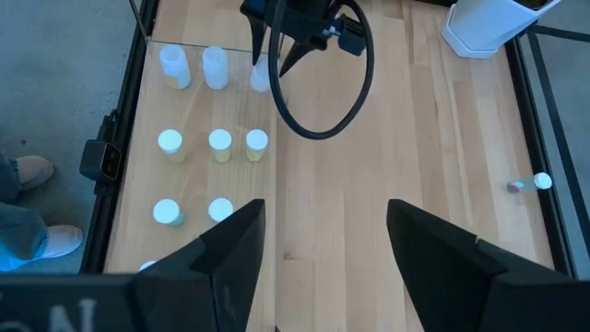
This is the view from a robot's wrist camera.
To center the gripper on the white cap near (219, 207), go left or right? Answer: Left.
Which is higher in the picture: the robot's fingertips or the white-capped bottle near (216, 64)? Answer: The white-capped bottle near (216, 64).
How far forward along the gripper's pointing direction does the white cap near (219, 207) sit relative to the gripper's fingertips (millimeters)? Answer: Approximately 200 mm.
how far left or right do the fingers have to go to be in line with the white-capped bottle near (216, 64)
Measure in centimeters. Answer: Left by 11.3 cm.
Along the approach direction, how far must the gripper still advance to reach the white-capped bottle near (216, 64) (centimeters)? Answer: Approximately 31.7 cm.
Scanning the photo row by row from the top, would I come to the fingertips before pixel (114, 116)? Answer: No.
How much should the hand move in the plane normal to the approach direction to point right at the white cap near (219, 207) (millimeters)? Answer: Left by 93 mm, down by 106 mm.
